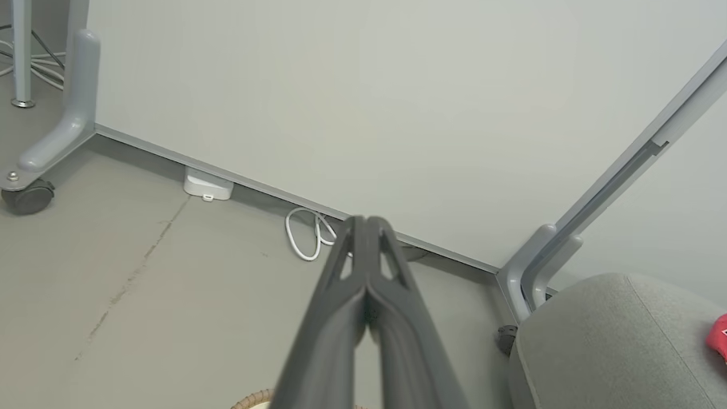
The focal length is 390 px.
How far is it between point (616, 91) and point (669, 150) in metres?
0.19

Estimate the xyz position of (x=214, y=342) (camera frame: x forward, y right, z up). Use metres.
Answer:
(0.596, -0.225, -0.208)

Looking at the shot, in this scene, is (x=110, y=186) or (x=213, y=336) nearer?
(x=213, y=336)

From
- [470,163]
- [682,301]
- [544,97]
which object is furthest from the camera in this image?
[470,163]

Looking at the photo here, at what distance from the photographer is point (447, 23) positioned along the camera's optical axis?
2.037 ft

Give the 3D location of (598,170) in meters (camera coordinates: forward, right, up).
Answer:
(0.780, 0.483, 0.070)

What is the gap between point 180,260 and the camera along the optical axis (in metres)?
0.68

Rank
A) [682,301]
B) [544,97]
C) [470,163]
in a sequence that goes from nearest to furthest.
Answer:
1. [682,301]
2. [544,97]
3. [470,163]

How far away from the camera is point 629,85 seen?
2.207 feet

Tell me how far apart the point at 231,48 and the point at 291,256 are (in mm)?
401

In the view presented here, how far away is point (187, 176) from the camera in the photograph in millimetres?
809

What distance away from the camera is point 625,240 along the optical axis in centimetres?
89.1

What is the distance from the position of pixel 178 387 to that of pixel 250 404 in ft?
0.65

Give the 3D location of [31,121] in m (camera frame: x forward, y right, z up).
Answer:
(0.772, -0.658, 0.166)

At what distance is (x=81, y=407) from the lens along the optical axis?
46.4 centimetres

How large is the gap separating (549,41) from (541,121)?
144 millimetres

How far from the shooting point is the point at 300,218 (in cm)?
89.3

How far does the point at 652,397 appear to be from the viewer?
45.5cm

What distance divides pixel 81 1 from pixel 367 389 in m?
0.76

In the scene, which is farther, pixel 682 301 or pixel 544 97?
pixel 544 97

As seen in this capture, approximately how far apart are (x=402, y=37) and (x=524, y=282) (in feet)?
2.19

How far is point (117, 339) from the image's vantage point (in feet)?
1.77

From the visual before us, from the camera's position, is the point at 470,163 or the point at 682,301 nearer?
the point at 682,301
